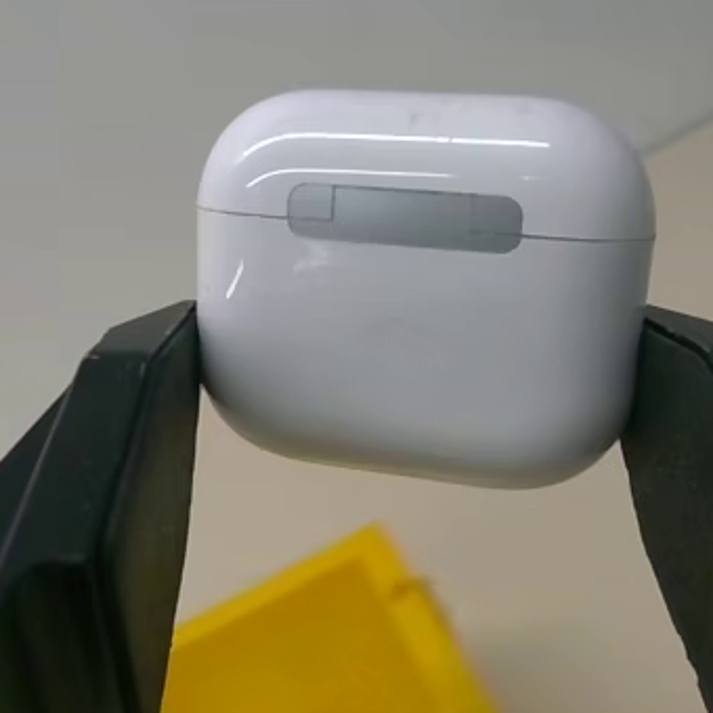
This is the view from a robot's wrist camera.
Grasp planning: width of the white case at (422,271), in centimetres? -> 4.8 centimetres
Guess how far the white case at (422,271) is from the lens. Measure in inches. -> Its depth is about 3.4 inches.
